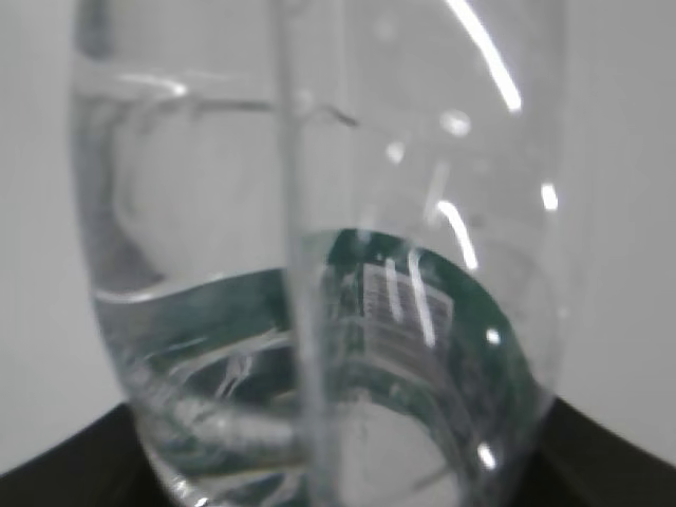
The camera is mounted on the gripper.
Tell me how far into the scene pixel (593, 365) sits, measured from the camera. It's 303 mm away.
What depth does the camera see pixel (5, 114) at? Estimated at 275 mm.
Tell me how far it is between pixel (593, 365) and pixel (628, 92). Roughly 159 mm.
Between pixel (71, 67) and pixel (627, 387), what's the distance? I get 389 mm.
Please verify whether the lens is less than 200 mm from pixel (627, 387). (Y/N) N.
What distance separates pixel (648, 189) from the camera? I'd say 294 mm.
What's the distance between pixel (5, 114) and pixel (600, 352)? About 352 mm, straight-line.
